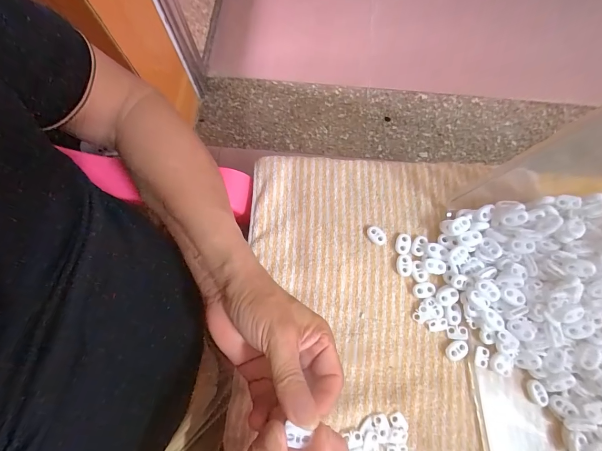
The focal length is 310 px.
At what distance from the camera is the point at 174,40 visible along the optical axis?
2.400ft

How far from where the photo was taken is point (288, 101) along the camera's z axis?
3.140 feet

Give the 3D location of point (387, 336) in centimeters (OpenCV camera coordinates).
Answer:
(8.5, 11.0, 30.9)

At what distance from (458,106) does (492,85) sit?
50.9cm

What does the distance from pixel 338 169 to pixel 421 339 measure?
7.86 inches

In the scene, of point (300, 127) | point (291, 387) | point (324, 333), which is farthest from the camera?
point (300, 127)

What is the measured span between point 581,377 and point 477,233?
0.154 metres

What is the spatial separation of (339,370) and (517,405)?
185 mm

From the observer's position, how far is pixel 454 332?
30.7 centimetres

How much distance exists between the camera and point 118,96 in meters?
0.294

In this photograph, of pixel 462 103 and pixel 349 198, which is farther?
pixel 462 103

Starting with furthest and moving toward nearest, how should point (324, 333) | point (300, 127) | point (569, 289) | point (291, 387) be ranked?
point (300, 127) → point (569, 289) → point (324, 333) → point (291, 387)

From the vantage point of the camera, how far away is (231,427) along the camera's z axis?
0.930ft

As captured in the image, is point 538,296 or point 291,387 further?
point 538,296

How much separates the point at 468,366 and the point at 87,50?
1.477ft

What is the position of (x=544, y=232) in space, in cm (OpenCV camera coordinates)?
(22.7, 0.7, 29.2)

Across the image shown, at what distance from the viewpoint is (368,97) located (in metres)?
0.971

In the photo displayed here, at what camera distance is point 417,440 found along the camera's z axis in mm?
285

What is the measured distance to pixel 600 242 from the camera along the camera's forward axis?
276 mm

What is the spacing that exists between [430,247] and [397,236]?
0.034 metres

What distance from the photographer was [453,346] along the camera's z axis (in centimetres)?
30.2

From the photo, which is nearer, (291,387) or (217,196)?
(291,387)

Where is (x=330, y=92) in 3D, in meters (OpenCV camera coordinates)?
(0.090, -0.413, 0.969)
